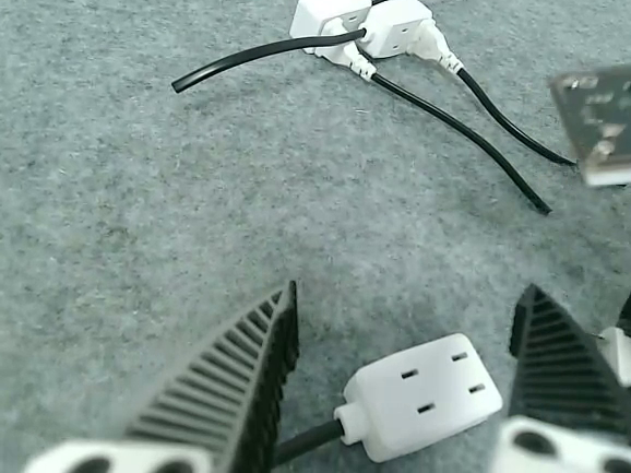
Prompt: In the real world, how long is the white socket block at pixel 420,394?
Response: 5.7 cm

